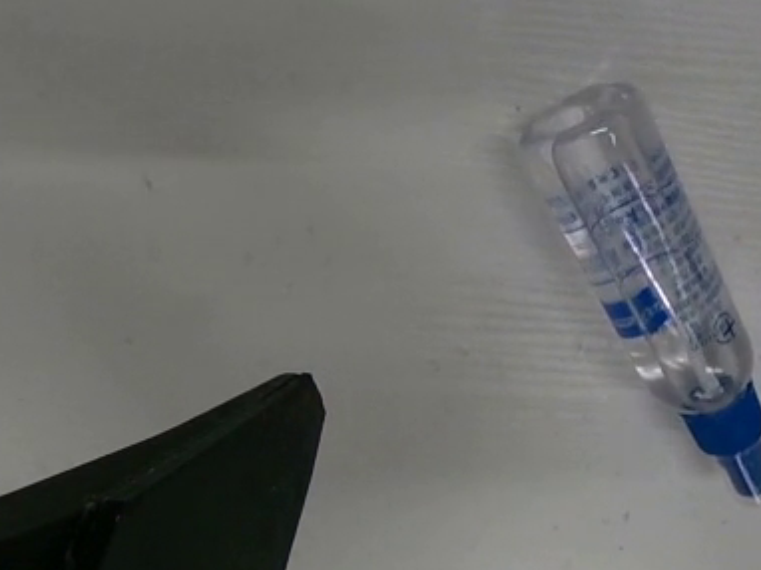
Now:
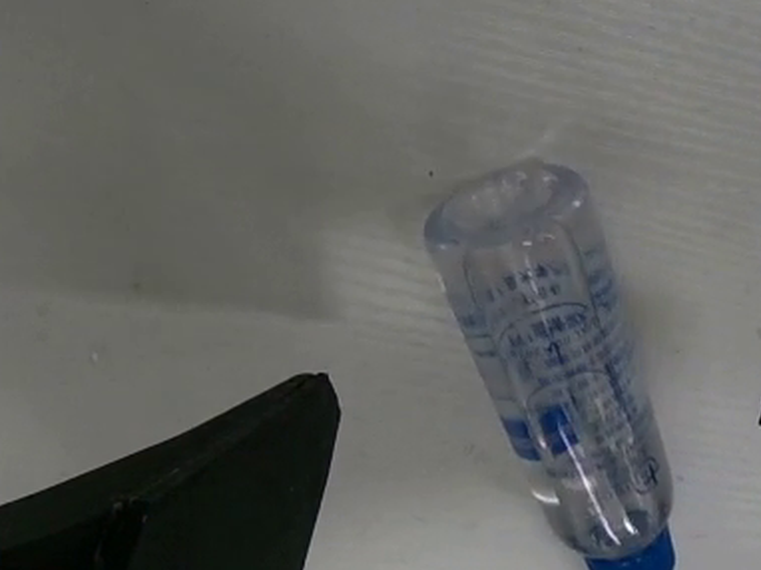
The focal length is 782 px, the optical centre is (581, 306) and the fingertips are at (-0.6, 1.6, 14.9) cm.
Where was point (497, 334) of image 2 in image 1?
[589, 228]
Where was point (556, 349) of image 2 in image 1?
[636, 239]
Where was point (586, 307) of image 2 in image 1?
[656, 199]
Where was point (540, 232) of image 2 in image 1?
[606, 127]
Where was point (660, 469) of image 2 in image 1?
[735, 323]
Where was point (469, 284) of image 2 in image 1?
[560, 183]
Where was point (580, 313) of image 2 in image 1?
[651, 206]
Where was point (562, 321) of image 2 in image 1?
[637, 214]
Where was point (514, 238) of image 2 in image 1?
[585, 130]
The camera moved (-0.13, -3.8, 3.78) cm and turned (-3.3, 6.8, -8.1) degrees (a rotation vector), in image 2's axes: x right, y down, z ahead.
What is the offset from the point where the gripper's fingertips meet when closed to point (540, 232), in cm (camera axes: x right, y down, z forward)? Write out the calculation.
Same point in image 1: (606, 127)
Lens distortion: small
Without the rotation = (606, 127) rotated by (3.3, -6.8, 8.1) degrees = (542, 78)
Disparity in y = 78 − 232 = -154 px
Pixels from centre = 78 − 306 = -228 px
Depth = (focal length × move down − pixels from centre × move ahead) / disparity = (782 × (-3.8) − (-228) × 3.78) / (-154) = (-2971.6 − (-861.84)) / (-154) = -2109.76 / (-154) = 13.7 cm
Right of the camera = (x − centre x) × depth / focal length = (540 − 581) × 13.7 / 782 = -0.7 cm
Down from the camera = (y − centre y) × depth / focal length = (232 − 306) × 13.7 / 782 = -1.3 cm
From the fingertips = (right, down, depth) − fingertips = (-0.7, -1.3, 13.7) − (-0.6, 1.6, 14.9) = (-0.1, -2.9, -1.2) cm
If I closed now, would that point be between the fingertips? no
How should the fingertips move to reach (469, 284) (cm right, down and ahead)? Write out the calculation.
Same point in image 1: (560, 183)
Lens distortion: small
Without the rotation = (560, 183) rotated by (3.3, -6.8, 8.1) degrees = (487, 127)
Disparity in y = 127 − 284 = -157 px
Pixels from centre = 127 − 306 = -179 px
Depth = (focal length × move down − pixels from centre × move ahead) / disparity = (782 × (-3.8) − (-179) × 3.78) / (-157) = (-2971.6 − (-676.62)) / (-157) = -2294.98 / (-157) = 14.6 cm
Right of the camera = (x − centre x) × depth / focal length = (469 − 581) × 14.6 / 782 = -2.1 cm
Down from the camera = (y − centre y) × depth / focal length = (284 − 306) × 14.6 / 782 = -0.4 cm
From the fingertips = (right, down, depth) − fingertips = (-2.1, -0.4, 14.6) − (-0.6, 1.6, 14.9) = (-1.5, -2.0, -0.3) cm
If I closed now, would that point be between the fingertips? maybe
